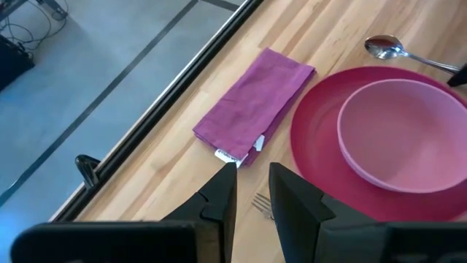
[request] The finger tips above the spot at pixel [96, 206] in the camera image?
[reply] Yes.
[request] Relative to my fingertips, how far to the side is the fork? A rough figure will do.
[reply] Right by 0.03m.
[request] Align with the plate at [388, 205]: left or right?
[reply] Right.
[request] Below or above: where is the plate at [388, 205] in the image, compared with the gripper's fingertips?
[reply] Below.
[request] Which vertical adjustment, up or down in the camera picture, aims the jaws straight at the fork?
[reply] Down.
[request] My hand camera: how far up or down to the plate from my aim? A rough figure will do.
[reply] Down by 0.14m.
